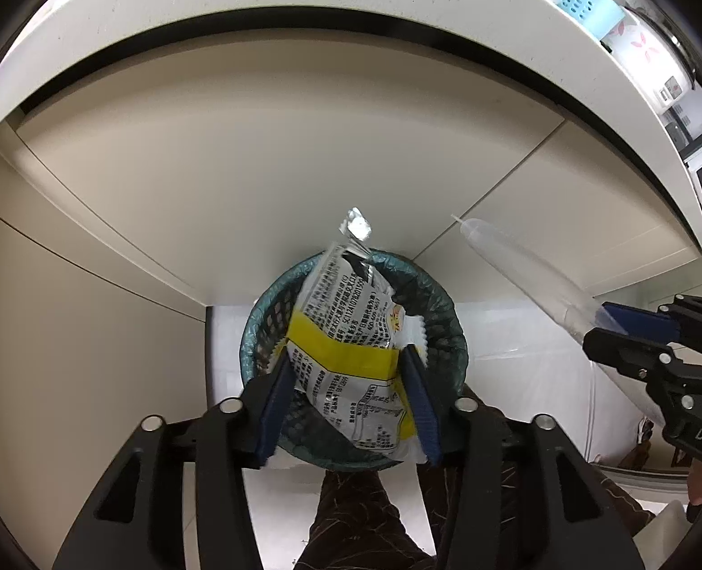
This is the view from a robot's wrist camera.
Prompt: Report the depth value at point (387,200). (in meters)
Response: about 0.240 m

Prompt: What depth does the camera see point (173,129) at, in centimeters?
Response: about 12.5 cm

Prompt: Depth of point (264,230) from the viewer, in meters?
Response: about 0.282 m

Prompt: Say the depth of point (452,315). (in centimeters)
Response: about 34.4 cm

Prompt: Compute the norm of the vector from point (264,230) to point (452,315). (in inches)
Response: about 9.9 in

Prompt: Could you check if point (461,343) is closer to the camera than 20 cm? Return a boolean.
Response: false

